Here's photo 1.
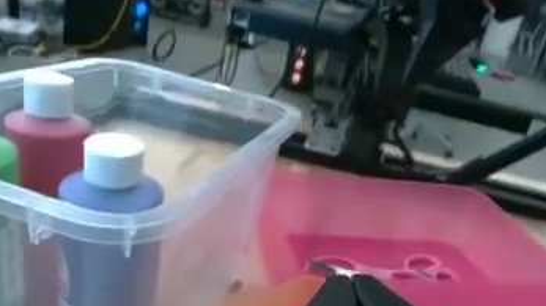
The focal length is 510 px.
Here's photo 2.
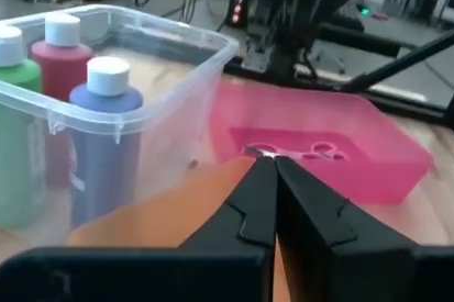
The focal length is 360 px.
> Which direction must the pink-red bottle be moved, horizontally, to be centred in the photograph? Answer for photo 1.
Right
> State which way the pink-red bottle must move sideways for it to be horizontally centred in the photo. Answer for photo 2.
Right
